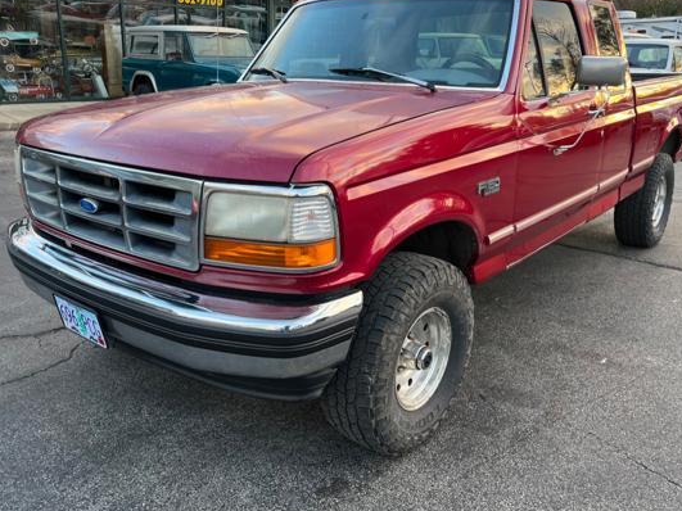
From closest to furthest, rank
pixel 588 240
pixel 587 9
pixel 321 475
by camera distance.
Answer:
pixel 321 475, pixel 587 9, pixel 588 240

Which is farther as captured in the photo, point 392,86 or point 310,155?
point 392,86

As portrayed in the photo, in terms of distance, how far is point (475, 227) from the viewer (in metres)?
2.93

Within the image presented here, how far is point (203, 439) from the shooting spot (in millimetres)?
2922

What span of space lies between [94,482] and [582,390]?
236cm

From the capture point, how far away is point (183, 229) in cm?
226

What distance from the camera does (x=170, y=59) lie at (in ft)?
38.5

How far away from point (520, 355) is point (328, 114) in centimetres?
194

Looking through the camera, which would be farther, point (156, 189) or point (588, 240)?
point (588, 240)

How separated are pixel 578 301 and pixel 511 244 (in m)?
1.47

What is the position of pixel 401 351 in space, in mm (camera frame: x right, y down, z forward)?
(249, 393, 2644)

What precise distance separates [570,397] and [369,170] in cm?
178

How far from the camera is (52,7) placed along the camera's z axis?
544 inches

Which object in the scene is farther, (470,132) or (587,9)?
(587,9)

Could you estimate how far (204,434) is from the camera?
9.71 feet

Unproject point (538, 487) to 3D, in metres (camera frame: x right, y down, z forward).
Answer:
(0.80, 0.94, 2.61)

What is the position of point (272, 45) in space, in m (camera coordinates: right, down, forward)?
(-0.44, -1.35, 4.07)

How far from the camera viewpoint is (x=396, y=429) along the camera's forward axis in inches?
103

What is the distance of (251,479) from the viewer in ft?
8.75

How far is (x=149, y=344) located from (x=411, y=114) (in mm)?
1381

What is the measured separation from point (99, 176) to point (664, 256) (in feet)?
15.9

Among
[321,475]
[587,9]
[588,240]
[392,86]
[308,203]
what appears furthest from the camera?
[588,240]

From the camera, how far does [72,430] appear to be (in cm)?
296
